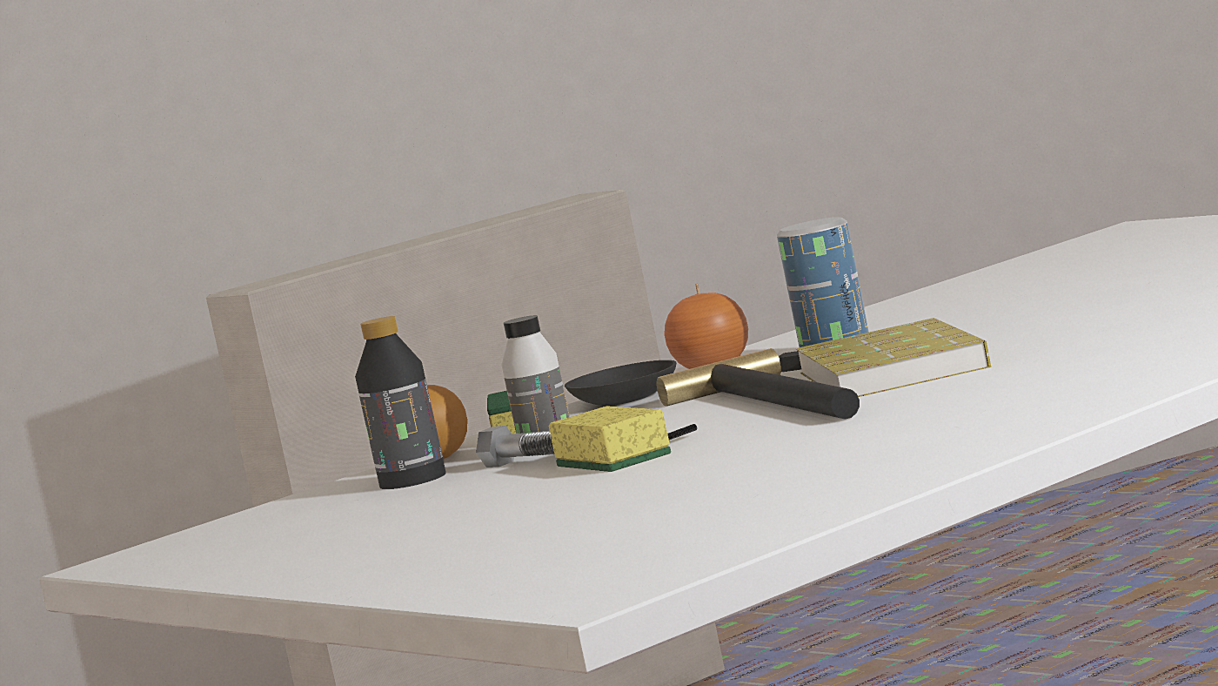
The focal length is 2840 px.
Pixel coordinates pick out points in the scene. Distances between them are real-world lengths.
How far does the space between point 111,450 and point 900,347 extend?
9.589ft

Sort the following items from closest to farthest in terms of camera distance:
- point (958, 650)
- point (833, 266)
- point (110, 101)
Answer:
point (833, 266), point (958, 650), point (110, 101)

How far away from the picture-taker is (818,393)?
2.297m

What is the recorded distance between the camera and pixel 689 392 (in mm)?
2525

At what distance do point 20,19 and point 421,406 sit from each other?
283.7 centimetres

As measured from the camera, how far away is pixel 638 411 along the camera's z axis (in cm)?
229.8

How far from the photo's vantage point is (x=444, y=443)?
2.465 metres

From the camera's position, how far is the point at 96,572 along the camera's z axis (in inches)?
90.38

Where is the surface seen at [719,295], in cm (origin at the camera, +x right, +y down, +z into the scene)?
(10.4, -4.5, 267.1)

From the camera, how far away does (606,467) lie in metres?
2.264

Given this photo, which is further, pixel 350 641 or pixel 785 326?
pixel 785 326

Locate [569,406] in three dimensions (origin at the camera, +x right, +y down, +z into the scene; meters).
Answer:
(-0.037, 0.059, 2.643)

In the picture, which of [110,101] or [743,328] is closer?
[743,328]

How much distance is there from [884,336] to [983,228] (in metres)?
3.088

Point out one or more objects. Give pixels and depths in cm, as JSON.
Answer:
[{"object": "bottle", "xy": [532, 377], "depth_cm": 240.8}]

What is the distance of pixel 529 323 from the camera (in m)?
2.413

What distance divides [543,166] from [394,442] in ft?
9.654

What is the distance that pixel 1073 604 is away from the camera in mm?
4733
